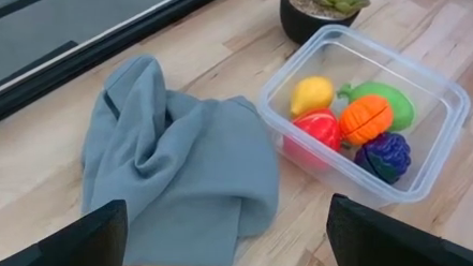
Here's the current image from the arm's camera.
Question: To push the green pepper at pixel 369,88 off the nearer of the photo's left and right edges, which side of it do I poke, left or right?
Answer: left

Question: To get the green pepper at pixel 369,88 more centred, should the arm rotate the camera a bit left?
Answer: no

